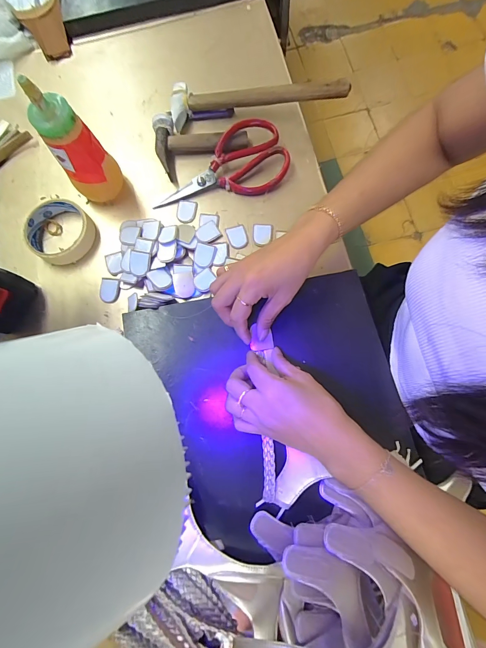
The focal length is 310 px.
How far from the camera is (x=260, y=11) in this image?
19.50 inches

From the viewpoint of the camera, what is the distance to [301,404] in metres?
0.286

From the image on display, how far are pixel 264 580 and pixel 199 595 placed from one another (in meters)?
0.066

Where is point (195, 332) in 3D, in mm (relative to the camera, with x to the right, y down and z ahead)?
(-58, 10, 378)

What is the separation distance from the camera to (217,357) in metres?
0.377

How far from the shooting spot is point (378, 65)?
4.347ft

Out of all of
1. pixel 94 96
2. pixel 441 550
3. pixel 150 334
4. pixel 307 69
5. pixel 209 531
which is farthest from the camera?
pixel 307 69

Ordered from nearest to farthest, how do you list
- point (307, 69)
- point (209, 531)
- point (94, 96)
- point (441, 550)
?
point (441, 550) < point (209, 531) < point (94, 96) < point (307, 69)

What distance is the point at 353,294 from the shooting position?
1.248 feet

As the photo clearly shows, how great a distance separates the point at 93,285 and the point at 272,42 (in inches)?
18.69

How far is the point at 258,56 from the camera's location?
1.674 ft

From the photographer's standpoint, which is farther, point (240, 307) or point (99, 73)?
point (99, 73)

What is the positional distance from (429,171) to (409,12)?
1.624m

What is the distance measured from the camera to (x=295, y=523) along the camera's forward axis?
32.1 centimetres

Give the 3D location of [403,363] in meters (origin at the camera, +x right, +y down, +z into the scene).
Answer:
(0.178, 0.044, 0.343)

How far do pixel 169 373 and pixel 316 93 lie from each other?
427 mm

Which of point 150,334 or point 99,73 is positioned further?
point 99,73

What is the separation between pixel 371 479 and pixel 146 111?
1.844 feet

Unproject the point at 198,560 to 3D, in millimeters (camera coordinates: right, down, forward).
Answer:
(-42, 226, 296)

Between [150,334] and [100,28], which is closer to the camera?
[150,334]

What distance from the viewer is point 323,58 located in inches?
52.11

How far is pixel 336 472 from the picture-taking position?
28.7cm

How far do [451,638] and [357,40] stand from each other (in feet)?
6.194
